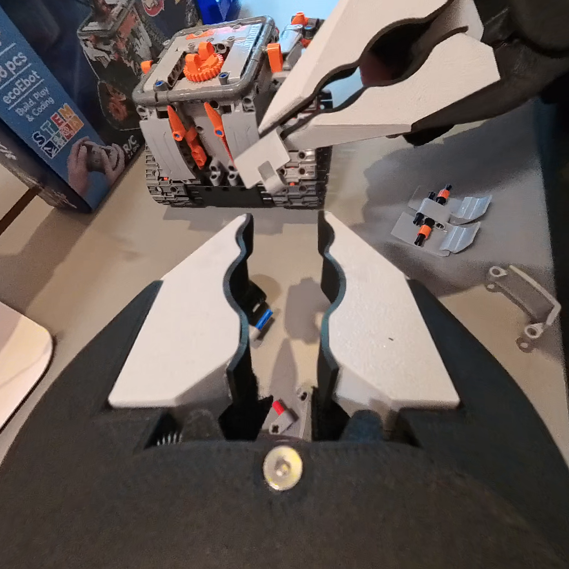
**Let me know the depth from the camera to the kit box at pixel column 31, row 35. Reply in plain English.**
Measured from the camera, the kit box at pixel column 31, row 35 is 22.7 cm away.

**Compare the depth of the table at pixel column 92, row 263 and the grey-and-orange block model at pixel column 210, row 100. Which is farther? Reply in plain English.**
From the camera's viewpoint, the farther of the table at pixel column 92, row 263 and the grey-and-orange block model at pixel column 210, row 100 is the table.

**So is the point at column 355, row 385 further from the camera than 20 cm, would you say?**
no

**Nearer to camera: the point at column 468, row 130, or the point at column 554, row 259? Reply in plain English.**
Measured from the camera, the closer of the point at column 468, row 130 and the point at column 554, row 259 is the point at column 554, row 259.

